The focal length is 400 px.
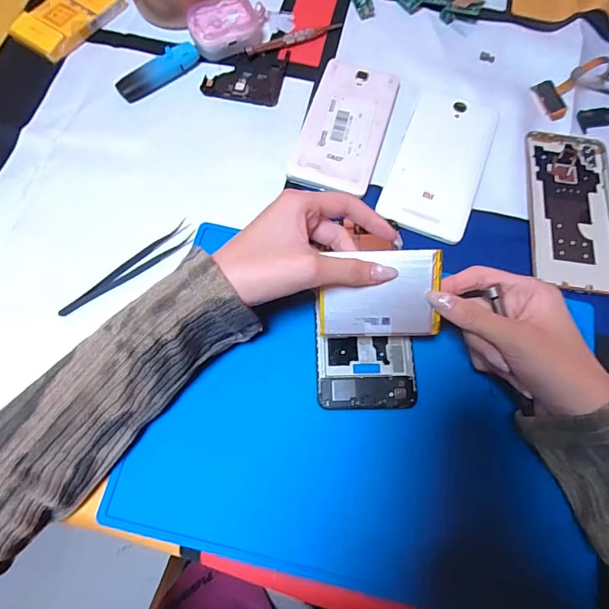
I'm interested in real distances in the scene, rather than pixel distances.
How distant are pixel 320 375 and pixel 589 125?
34.9cm

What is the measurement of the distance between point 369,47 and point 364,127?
0.368ft

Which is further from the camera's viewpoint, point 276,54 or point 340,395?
point 276,54

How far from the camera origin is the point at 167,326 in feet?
0.755

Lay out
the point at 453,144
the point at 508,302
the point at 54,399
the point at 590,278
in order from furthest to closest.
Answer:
the point at 453,144, the point at 590,278, the point at 508,302, the point at 54,399

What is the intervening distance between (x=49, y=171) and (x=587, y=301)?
1.518 feet

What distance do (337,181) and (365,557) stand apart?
285mm

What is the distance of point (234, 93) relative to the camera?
382mm

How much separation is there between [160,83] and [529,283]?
0.364 meters

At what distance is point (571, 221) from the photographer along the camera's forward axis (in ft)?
1.135

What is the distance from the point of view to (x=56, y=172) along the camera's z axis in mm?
353

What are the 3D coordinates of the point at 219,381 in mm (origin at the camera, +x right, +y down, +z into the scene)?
(-62, 56, 295)

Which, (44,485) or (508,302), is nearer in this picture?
(44,485)

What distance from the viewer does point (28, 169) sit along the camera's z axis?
0.352m

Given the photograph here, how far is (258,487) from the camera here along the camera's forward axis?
11.28 inches

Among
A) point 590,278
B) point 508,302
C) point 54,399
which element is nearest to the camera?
point 54,399

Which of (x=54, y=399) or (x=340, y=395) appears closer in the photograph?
(x=54, y=399)

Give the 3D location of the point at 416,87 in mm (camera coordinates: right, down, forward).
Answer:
(107, -206, 384)

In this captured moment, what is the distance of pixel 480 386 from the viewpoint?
0.297 m

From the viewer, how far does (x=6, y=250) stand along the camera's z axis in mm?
334

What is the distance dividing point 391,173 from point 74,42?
33.4cm

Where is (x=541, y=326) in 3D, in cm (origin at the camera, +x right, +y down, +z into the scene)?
(14.2, 1.3, 24.1)

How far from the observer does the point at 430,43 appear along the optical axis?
410 mm
